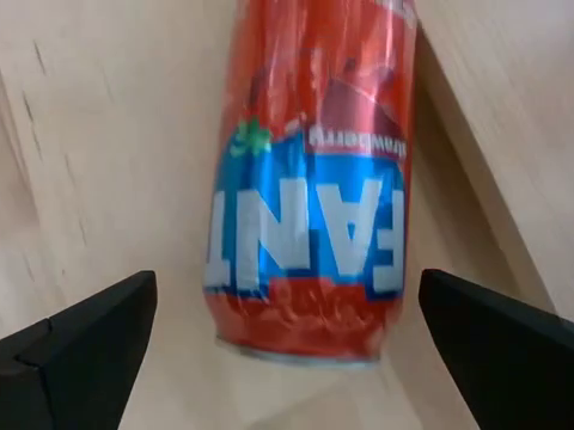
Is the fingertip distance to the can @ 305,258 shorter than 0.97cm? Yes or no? no
